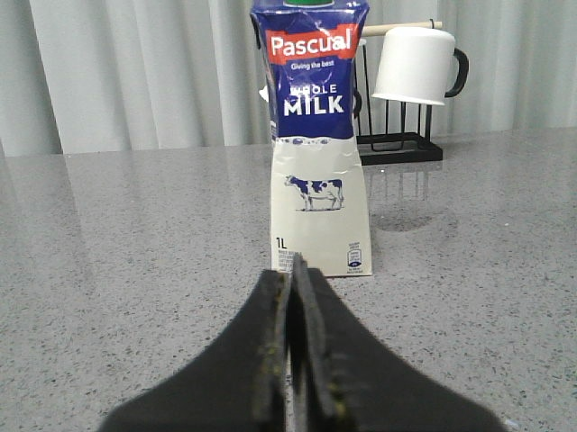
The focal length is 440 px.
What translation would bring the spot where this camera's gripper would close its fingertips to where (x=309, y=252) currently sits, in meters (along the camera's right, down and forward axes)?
(0.015, 0.006, 0.202)

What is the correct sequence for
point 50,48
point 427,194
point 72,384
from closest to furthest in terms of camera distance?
point 72,384
point 427,194
point 50,48

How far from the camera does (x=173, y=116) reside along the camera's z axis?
77.1 centimetres

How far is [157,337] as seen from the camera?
0.279 metres

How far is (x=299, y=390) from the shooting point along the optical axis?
0.103 meters

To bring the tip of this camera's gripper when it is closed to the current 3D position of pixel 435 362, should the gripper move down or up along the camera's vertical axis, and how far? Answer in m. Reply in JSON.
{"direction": "down", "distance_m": 0.057}

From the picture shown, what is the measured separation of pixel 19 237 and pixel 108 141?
368mm

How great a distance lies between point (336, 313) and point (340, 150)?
0.205 metres

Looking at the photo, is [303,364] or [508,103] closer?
[303,364]

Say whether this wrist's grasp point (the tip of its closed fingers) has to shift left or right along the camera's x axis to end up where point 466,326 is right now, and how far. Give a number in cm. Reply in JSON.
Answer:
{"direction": "right", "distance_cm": 10.8}

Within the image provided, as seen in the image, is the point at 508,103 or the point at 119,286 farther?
the point at 508,103

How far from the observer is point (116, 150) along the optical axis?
79.0 cm

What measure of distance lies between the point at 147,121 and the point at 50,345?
0.555 meters

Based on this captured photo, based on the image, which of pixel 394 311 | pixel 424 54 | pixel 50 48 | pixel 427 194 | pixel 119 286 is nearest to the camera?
pixel 394 311

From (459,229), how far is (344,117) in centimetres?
19.0

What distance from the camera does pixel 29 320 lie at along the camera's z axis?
11.97 inches

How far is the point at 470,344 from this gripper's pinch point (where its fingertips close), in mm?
181

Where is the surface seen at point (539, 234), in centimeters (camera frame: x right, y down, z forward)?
(21.5, 3.1, 38.5)

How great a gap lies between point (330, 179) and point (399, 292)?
0.311 feet

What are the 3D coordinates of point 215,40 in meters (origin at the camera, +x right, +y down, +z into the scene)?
(-0.122, -0.260, 0.735)

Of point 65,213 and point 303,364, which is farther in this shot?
point 65,213

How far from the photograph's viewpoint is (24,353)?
27.2cm

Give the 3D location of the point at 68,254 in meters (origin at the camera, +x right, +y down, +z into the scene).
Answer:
(-0.197, 0.050, 0.401)

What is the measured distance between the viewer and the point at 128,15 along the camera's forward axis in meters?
0.716

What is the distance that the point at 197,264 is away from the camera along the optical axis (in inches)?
14.50

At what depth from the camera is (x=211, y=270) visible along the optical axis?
0.355m

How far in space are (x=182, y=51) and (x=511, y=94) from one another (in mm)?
550
